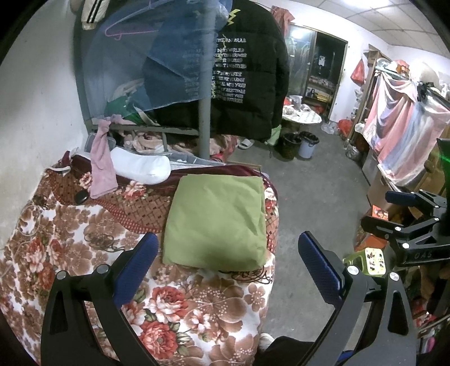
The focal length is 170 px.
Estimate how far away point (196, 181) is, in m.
0.633
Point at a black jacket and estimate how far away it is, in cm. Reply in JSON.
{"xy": [250, 71], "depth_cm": 55.8}
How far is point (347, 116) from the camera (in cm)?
278.3
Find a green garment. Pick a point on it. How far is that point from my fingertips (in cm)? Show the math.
Where the fingertips would meet: pixel (227, 231), depth ≈ 13.1 cm
Green garment: pixel (216, 220), depth ≈ 54.4 cm
Ahead = object depth - fingertip depth = 54.4 - 13.1 = 41.3 cm
Right of the fingertips ≈ -3.7 cm
Down from the fingertips ≈ 7.6 cm
Distance = √(ahead² + right² + down²) = √(41.3² + (-3.7)² + 7.6²) = 42.2 cm
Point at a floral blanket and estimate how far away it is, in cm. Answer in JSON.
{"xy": [194, 317], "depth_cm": 38.1}
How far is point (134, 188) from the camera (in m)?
0.715
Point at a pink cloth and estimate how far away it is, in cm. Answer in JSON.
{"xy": [103, 173], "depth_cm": 71.6}
